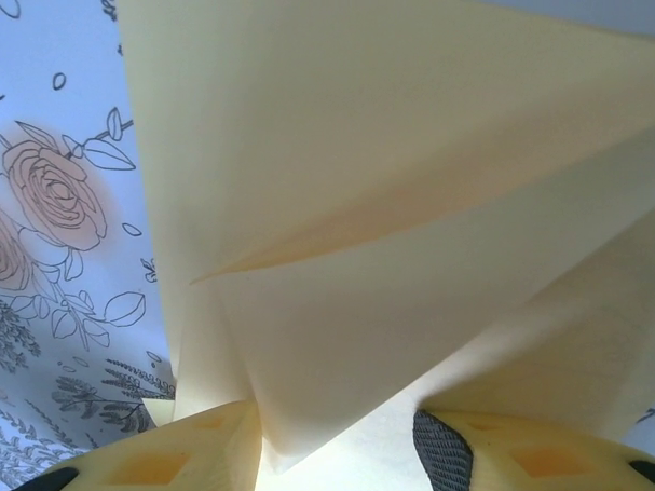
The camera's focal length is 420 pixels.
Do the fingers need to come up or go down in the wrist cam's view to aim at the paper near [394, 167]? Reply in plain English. Head up to aim at the paper near [394, 167].
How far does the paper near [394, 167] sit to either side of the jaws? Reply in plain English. That's 6 mm right.
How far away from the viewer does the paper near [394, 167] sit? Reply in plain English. Approximately 61 mm.
